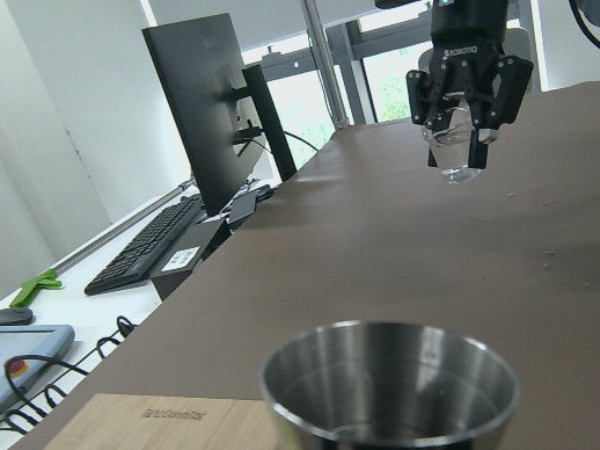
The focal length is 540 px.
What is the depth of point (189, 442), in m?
0.453
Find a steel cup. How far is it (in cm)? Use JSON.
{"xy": [393, 412], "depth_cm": 20.0}
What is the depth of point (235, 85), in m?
1.174
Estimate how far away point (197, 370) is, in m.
0.579
